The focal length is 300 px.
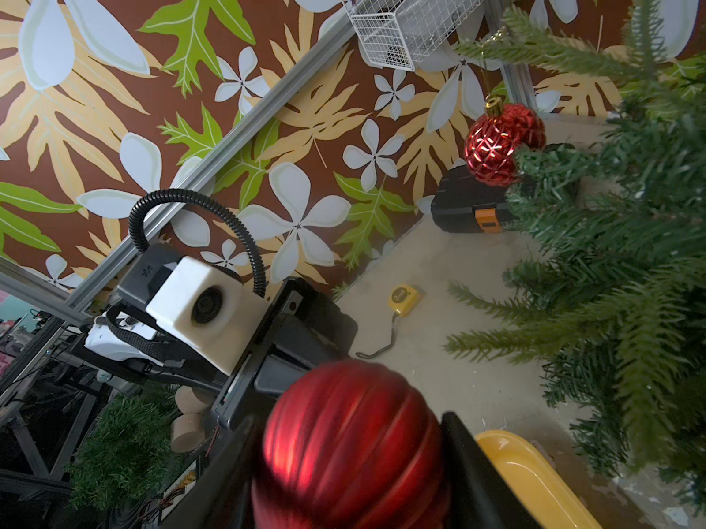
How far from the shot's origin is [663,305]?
139 mm

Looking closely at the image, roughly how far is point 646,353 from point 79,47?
0.702m

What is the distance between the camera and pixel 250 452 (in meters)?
0.076

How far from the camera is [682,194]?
0.458 ft

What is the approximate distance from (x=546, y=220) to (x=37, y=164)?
28.02 inches

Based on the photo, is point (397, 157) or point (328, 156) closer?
point (328, 156)

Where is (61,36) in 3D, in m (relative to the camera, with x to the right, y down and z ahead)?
(-0.427, -0.311, 0.421)

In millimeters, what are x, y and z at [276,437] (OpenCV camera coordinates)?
(-20, 42, 77)

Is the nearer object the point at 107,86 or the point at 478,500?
the point at 478,500

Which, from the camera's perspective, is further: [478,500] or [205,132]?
[205,132]

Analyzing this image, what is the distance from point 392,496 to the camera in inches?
2.64

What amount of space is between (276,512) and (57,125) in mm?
656

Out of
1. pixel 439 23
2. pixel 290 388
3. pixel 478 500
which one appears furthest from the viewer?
pixel 439 23

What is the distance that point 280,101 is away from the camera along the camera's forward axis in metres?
0.535

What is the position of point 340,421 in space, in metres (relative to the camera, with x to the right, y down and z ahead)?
(-0.003, 0.036, 0.073)

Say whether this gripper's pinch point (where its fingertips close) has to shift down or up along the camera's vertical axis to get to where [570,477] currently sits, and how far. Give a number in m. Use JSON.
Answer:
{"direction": "down", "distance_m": 0.169}

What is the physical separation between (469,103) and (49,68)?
2.592 feet

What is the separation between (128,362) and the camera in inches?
16.92

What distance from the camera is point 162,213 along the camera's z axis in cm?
54.8

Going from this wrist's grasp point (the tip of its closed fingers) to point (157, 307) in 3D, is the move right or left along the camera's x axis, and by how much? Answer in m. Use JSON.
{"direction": "left", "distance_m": 0.086}

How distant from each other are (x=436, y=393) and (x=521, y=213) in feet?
1.173

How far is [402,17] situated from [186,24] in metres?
0.340

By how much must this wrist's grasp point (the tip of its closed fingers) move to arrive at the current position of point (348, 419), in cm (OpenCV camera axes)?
(0.1, -1.5, -2.2)

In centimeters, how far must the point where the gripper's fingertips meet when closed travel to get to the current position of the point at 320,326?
12.8

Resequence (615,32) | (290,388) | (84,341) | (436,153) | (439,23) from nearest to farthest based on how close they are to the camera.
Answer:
(290,388) → (84,341) → (439,23) → (615,32) → (436,153)

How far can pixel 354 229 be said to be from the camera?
0.750 m

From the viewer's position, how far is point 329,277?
79.0 cm
